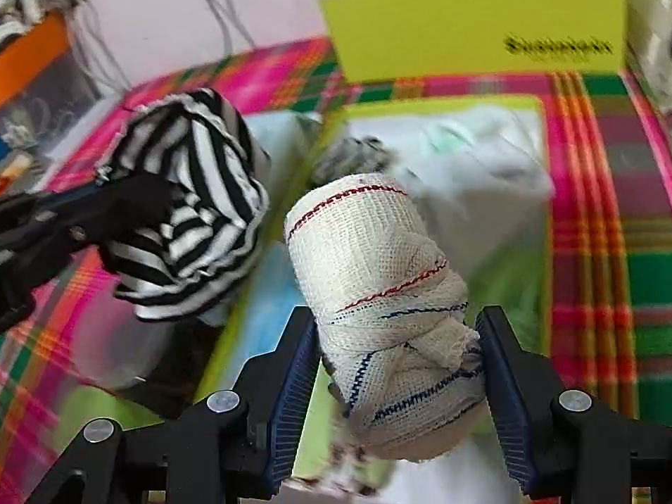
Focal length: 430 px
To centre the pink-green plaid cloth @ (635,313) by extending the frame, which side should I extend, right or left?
right

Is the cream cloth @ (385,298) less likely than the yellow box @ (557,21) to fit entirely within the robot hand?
no

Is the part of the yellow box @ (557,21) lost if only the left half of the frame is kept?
yes

